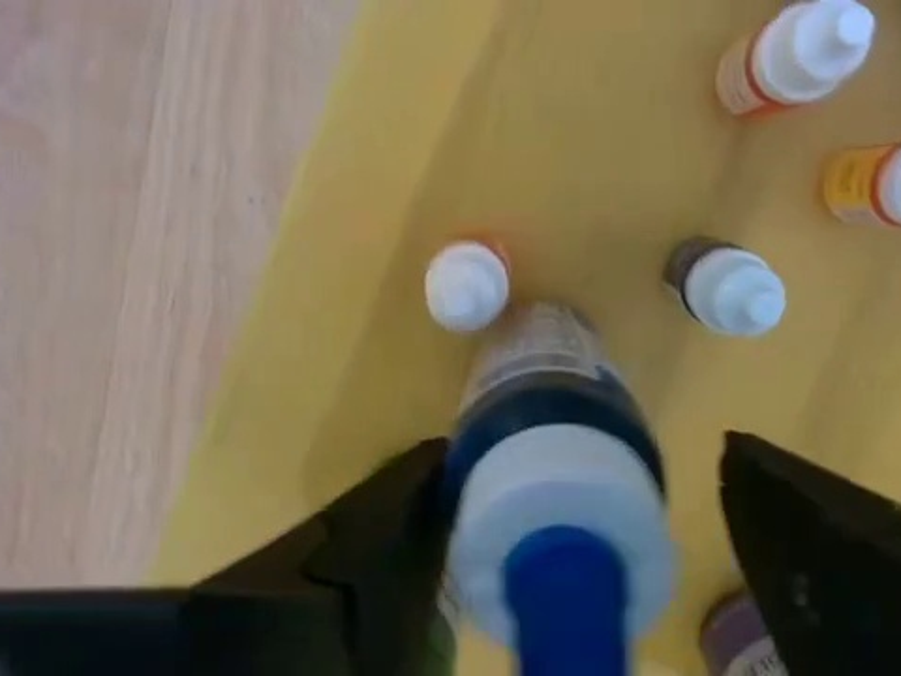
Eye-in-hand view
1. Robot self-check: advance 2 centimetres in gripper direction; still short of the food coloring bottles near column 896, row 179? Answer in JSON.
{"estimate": true}
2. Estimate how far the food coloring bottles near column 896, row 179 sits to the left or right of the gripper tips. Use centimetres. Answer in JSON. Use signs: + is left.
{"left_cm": -6.8}
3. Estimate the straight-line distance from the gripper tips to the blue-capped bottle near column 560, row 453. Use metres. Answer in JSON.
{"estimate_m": 0.033}
